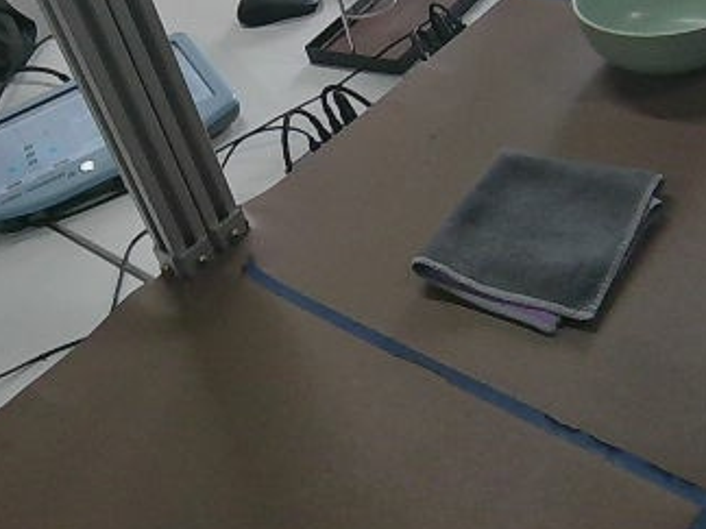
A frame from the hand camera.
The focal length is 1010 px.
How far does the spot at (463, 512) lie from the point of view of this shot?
Approx. 53.4 cm

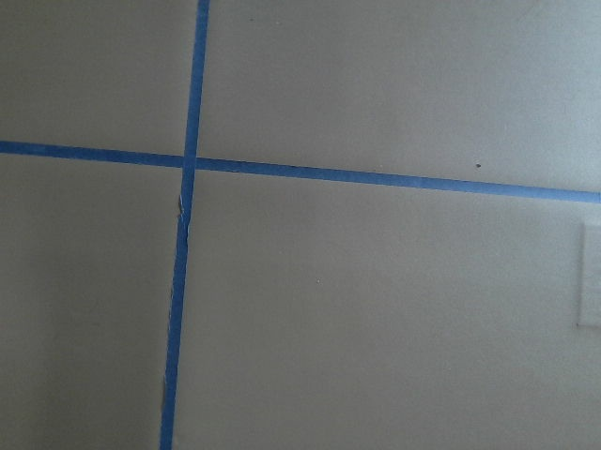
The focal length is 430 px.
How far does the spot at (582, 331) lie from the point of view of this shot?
Approx. 40.1 cm

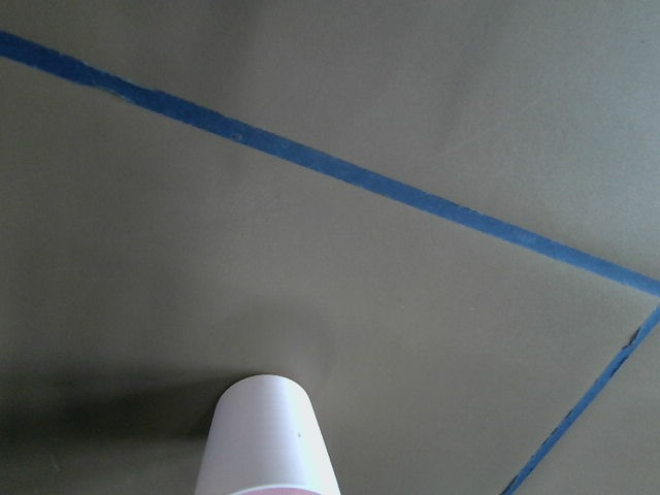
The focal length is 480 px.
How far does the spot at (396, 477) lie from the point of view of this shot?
Approx. 35.0 cm

